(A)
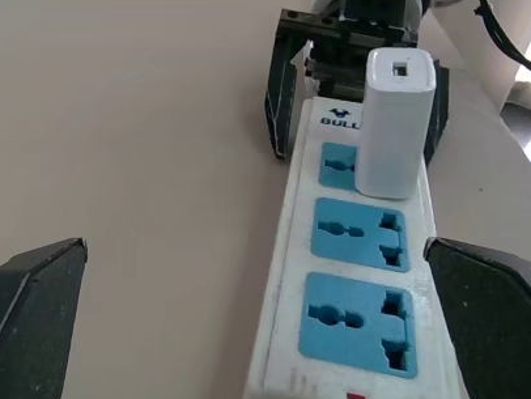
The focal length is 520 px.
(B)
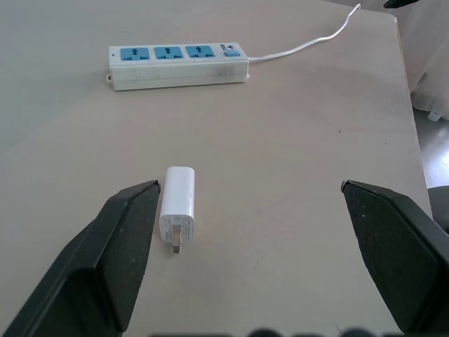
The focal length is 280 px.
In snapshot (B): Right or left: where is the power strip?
left

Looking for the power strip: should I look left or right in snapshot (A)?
right

